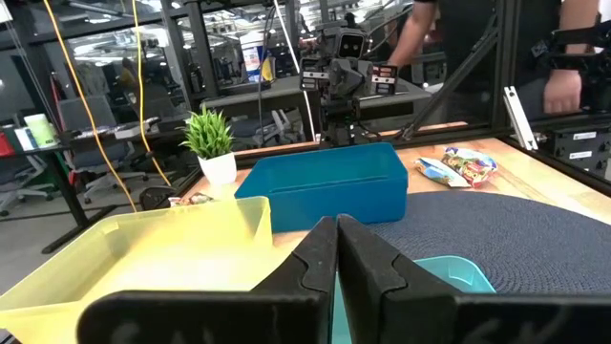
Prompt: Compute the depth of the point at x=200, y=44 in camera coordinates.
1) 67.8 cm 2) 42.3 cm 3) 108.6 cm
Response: 3

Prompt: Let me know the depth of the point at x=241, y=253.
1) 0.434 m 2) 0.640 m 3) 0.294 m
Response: 1

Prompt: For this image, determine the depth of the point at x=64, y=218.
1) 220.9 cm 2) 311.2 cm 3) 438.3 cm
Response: 2

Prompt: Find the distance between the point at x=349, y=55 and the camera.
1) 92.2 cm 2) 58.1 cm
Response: 2

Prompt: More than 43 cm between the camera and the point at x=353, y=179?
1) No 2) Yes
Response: 2

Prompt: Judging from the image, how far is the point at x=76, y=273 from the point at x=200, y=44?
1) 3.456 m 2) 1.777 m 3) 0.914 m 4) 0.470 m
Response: 3

